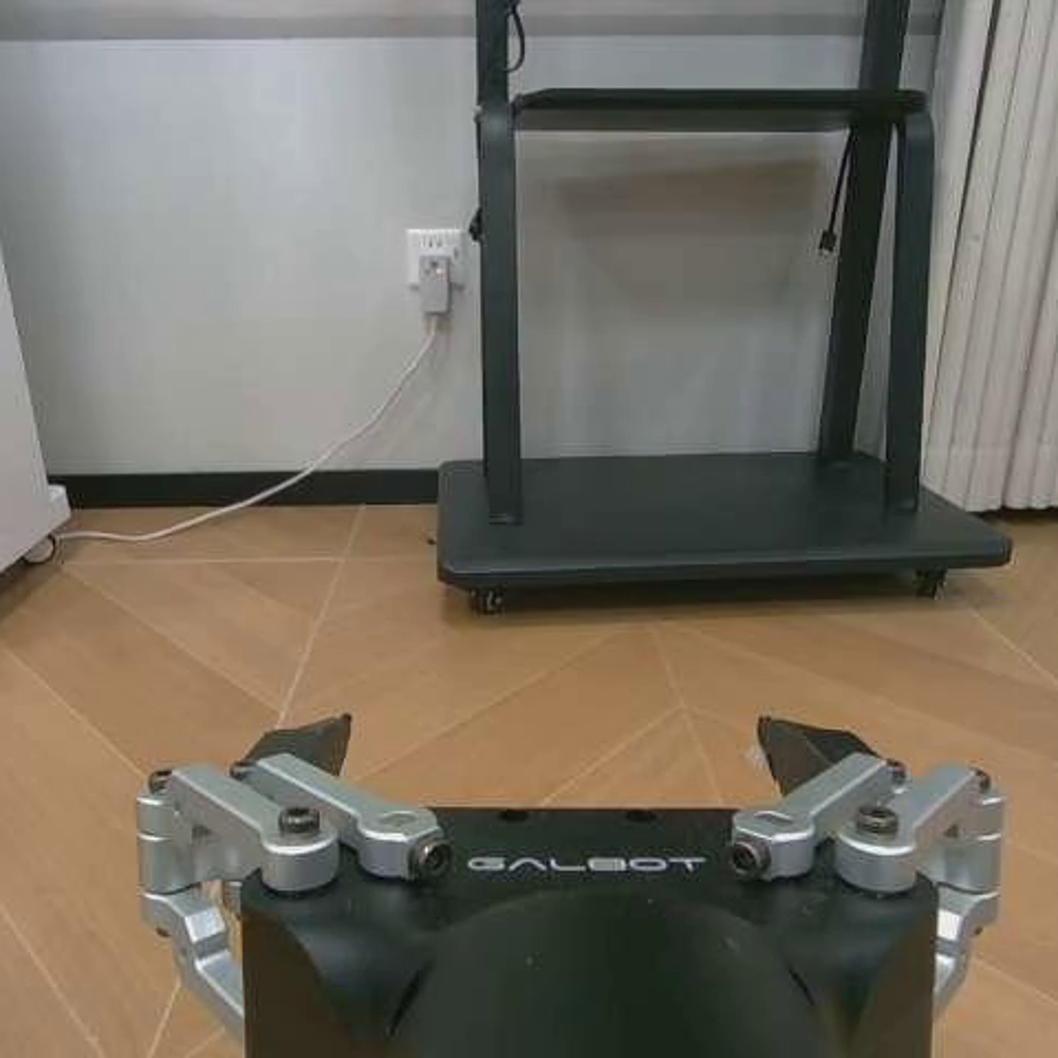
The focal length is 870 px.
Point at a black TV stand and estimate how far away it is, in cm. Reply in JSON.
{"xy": [620, 519], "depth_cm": 113.0}
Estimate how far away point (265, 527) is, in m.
1.35
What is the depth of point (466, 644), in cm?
99.4
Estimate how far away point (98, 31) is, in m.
1.20
